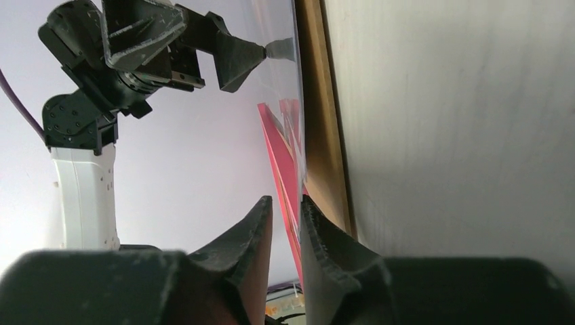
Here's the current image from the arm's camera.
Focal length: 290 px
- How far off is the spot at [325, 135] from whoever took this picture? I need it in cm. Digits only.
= 13.2
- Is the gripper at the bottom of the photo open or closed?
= The gripper looks nearly closed, with only a narrow gap between its fingertips.
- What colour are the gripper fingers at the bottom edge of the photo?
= Black
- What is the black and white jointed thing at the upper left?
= Another robot arm
